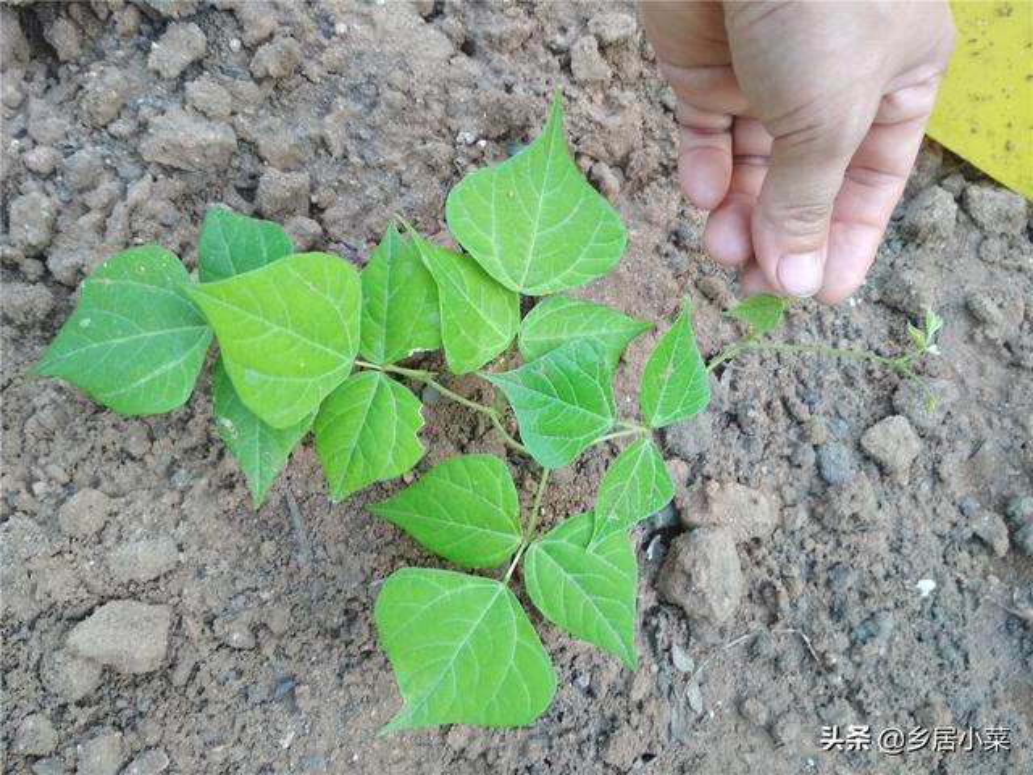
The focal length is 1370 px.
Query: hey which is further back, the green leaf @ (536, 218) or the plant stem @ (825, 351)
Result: the plant stem
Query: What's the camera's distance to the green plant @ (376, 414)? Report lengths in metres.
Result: approximately 0.442 m
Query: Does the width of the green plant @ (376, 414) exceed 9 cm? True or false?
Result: true
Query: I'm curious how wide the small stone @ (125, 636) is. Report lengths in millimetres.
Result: approximately 24 mm
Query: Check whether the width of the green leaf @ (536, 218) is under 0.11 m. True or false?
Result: true
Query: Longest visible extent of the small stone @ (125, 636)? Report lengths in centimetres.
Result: approximately 3.4 cm
